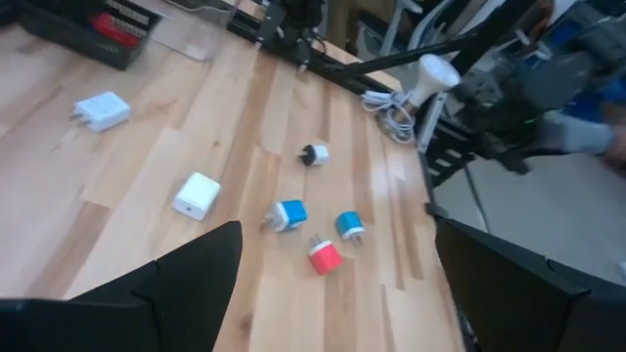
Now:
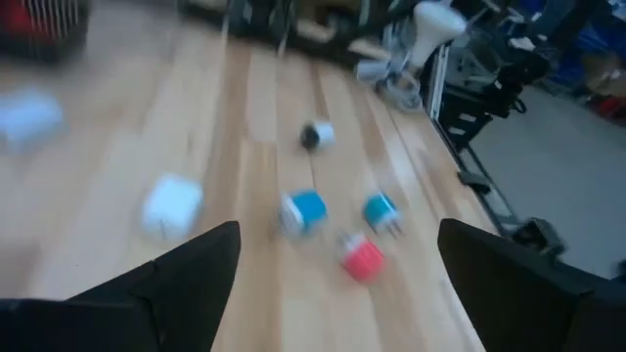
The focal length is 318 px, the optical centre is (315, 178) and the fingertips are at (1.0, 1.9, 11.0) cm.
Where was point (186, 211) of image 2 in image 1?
[205, 202]
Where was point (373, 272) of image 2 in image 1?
[331, 270]
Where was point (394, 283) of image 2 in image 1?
[346, 280]
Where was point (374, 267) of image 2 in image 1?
[332, 267]
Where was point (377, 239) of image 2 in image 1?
[341, 245]
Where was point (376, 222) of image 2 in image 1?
[344, 232]
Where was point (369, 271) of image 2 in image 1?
[328, 269]
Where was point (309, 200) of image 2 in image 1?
[295, 208]
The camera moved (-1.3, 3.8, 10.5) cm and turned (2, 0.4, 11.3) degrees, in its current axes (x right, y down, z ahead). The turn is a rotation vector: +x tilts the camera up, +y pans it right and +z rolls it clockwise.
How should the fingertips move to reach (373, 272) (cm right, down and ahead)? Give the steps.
Match in image 1: (331, 270)
Lens distortion: small
With the camera's turn undone = (331, 270) rotated by (-2, -0.4, -11.3) degrees = (348, 277)
Shift in x = 348 - 373 = -25 px
Pixels from centre = 348 - 315 = 33 px
Depth = (focal length * move right - pixels from centre * move ahead) / shift = (318 * (-1.3) - 33 * 10.5) / (-25) = (-413.4 - 346.5) / (-25) = -759.9 / (-25) = 30.4 cm
Right of the camera = (x - centre x) * depth / focal length = (373 - 315) * 30.4 / 318 = 5.5 cm
Down from the camera = (y - centre y) * depth / focal length = (272 - 178) * 30.4 / 318 = 9.0 cm
Offset = (right, down, depth) - fingertips = (5.5, 9.0, 30.4) - (1.0, 1.9, 11.0) = (4.5, 7.1, 19.4) cm
If I closed now, would that point be between the fingertips? no
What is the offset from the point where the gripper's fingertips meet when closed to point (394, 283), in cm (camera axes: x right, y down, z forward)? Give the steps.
Match in image 1: (346, 280)
Lens distortion: small
With the camera's turn undone = (346, 280) rotated by (-2, -0.4, -11.3) degrees = (365, 284)
Shift in x = 365 - 394 = -29 px
Pixels from centre = 365 - 315 = 50 px
Depth = (focal length * move right - pixels from centre * move ahead) / shift = (318 * (-1.3) - 50 * 10.5) / (-29) = (-413.4 - 525) / (-29) = -938.4 / (-29) = 32.4 cm
Right of the camera = (x - centre x) * depth / focal length = (394 - 315) * 32.4 / 318 = 8.0 cm
Down from the camera = (y - centre y) * depth / focal length = (283 - 178) * 32.4 / 318 = 10.7 cm
Offset = (right, down, depth) - fingertips = (8.0, 10.7, 32.4) - (1.0, 1.9, 11.0) = (7.0, 8.8, 21.4) cm
If I closed now, would that point be between the fingertips? no
